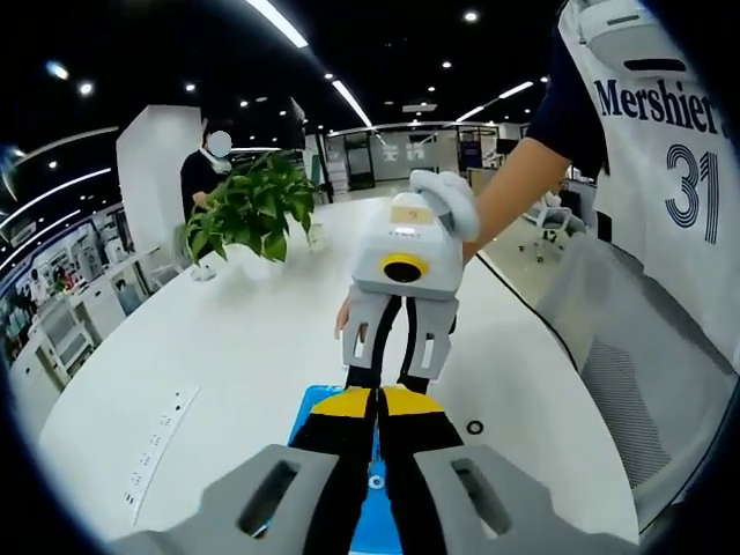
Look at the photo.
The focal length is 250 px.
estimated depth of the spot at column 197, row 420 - 0.238 m
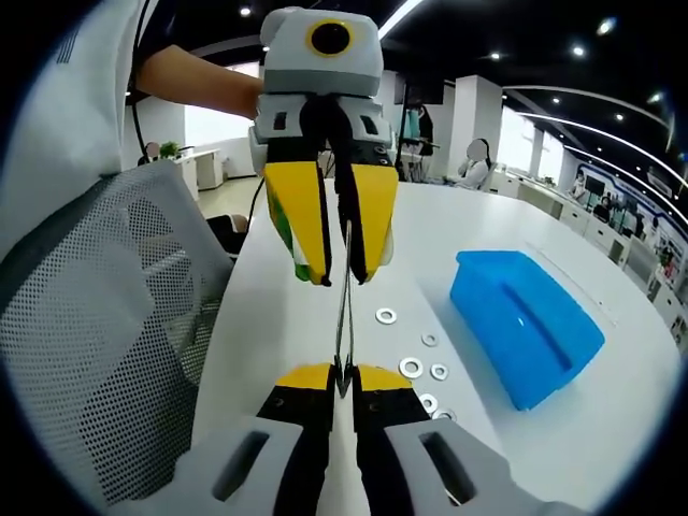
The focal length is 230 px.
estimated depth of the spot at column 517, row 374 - 0.123 m
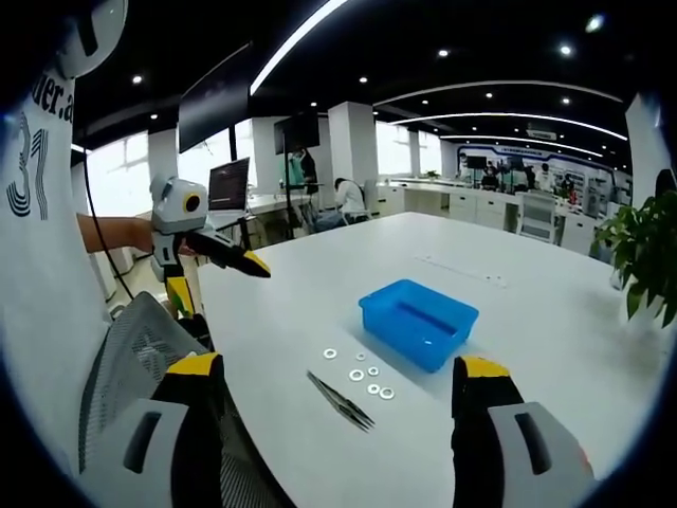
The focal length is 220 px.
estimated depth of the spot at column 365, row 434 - 0.190 m
